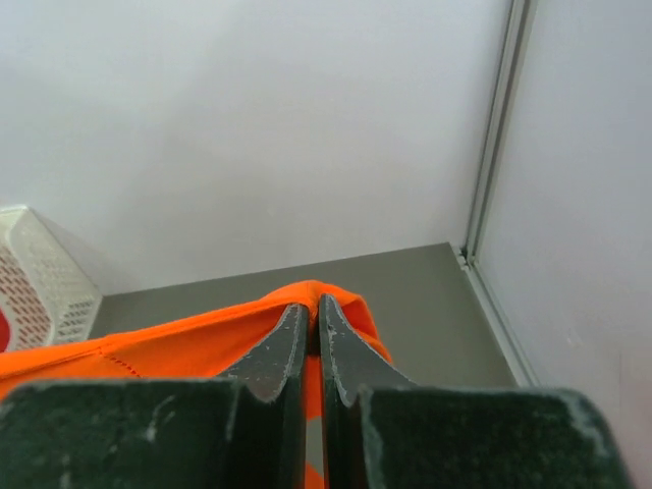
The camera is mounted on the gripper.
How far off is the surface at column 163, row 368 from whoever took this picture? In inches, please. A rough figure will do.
6 inches
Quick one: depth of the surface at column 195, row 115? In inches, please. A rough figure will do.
25 inches
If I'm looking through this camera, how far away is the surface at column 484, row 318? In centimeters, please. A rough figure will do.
77 centimeters
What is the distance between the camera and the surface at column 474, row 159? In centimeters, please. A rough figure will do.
77 centimeters
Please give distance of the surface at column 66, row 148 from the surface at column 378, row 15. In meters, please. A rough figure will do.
0.54 meters
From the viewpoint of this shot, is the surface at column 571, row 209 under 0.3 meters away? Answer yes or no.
No
